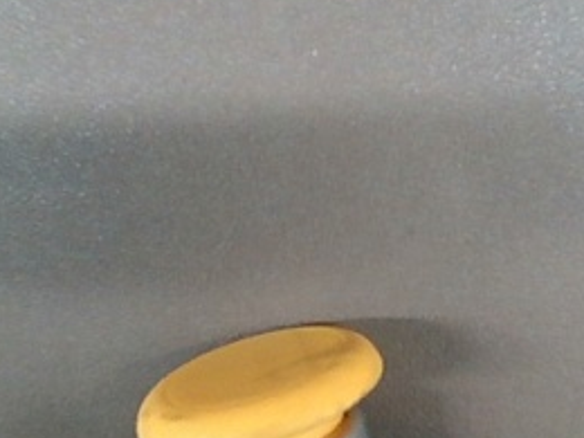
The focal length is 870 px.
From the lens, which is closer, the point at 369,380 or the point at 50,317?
the point at 369,380

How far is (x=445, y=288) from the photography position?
0.149m

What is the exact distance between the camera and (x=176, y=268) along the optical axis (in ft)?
0.514

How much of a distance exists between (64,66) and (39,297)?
0.136 feet

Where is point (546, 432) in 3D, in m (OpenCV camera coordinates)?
(0.045, 0.038, 0.150)

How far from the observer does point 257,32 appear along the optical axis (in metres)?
0.149

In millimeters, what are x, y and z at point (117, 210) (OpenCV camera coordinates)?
(-30, -2, 157)

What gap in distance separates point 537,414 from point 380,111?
6.0 centimetres

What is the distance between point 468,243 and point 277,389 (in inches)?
1.66

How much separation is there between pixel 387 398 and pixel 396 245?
28 millimetres

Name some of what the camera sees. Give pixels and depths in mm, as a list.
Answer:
- yellow button (263, 423): 126 mm

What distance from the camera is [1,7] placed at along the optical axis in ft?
0.509

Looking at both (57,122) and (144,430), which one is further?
(57,122)

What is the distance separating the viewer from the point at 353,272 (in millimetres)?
152

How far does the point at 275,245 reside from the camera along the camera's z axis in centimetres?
15.3

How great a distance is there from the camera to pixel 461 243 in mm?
148

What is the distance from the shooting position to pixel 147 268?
0.157 meters
